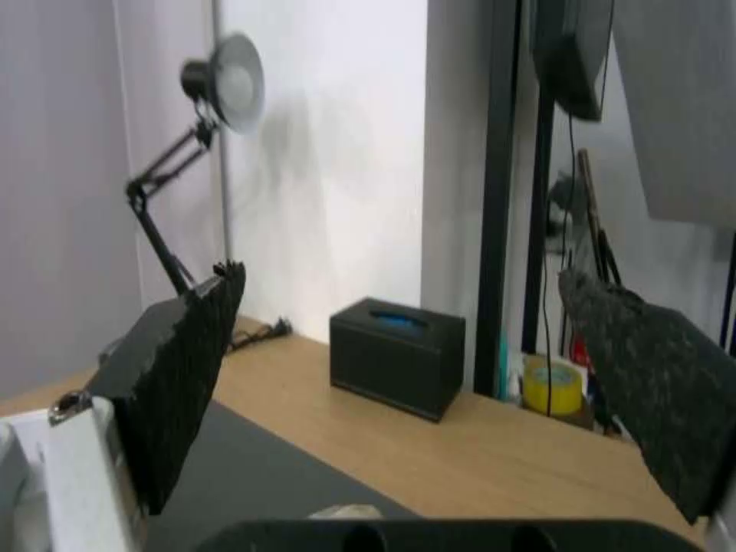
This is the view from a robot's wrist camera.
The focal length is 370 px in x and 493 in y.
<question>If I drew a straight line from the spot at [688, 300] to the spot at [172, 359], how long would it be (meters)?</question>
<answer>about 2.905 meters</answer>
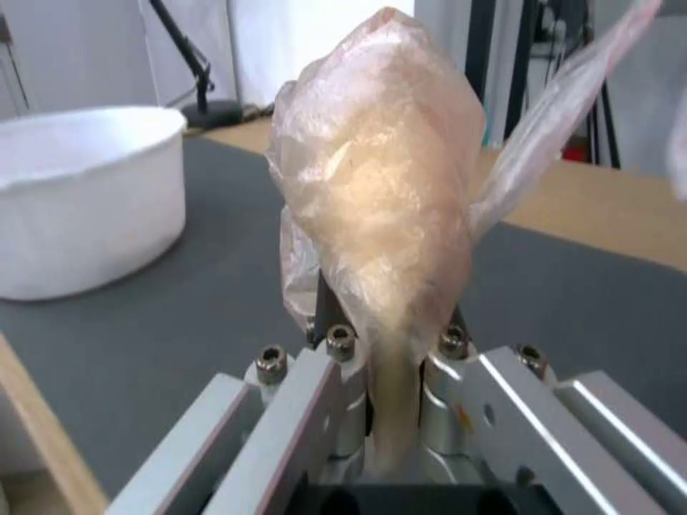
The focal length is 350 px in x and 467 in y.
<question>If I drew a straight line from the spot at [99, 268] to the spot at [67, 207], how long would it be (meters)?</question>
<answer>about 0.051 meters</answer>
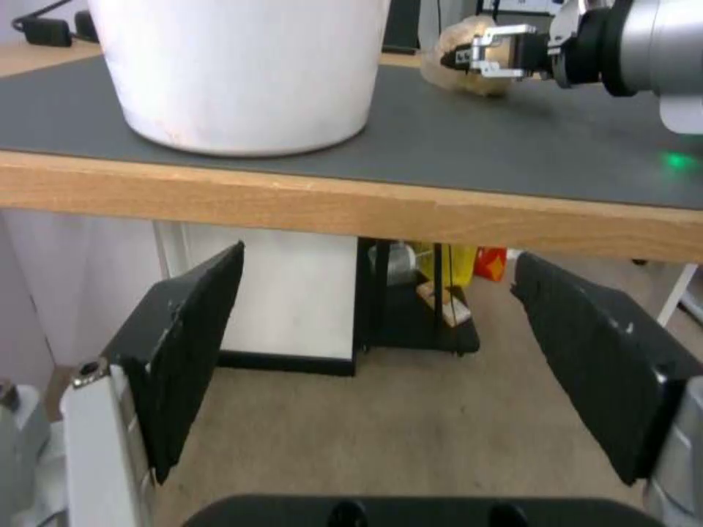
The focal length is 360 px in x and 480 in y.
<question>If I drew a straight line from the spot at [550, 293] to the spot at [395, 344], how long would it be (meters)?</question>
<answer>about 1.115 meters</answer>
